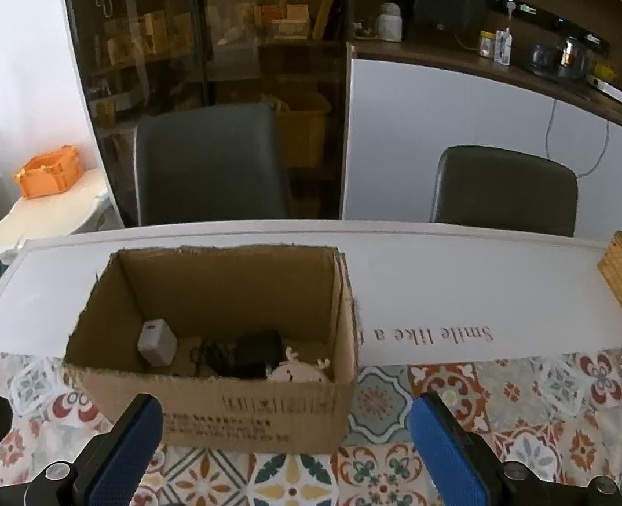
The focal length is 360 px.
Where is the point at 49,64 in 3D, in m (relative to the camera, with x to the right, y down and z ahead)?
(-1.105, -0.888, 1.093)

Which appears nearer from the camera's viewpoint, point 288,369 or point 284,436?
point 284,436

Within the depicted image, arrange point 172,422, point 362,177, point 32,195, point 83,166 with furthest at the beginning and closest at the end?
point 83,166 → point 32,195 → point 362,177 → point 172,422

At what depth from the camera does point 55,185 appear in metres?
1.218

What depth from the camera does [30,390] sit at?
342 mm

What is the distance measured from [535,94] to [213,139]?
0.931 metres

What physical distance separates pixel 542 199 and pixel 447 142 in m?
0.410

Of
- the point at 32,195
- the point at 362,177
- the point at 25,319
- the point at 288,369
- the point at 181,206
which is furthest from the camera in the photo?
the point at 32,195

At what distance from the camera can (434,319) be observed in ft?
1.511

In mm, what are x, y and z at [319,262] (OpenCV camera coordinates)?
(8, 9, 336)

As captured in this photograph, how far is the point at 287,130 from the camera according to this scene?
1.118 m

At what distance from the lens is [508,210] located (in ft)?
2.082

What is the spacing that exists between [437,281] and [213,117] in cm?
65.1

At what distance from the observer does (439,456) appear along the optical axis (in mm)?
84

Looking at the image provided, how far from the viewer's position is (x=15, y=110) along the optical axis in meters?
1.178

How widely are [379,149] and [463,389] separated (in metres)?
0.772

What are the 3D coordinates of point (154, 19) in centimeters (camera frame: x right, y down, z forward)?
(-45.4, -73.8, 85.0)

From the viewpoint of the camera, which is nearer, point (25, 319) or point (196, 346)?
point (196, 346)

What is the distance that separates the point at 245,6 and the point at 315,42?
0.243m

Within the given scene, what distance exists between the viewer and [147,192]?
2.799ft

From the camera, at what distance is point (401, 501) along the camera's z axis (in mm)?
278

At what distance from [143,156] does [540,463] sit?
995mm

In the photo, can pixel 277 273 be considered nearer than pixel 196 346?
Yes
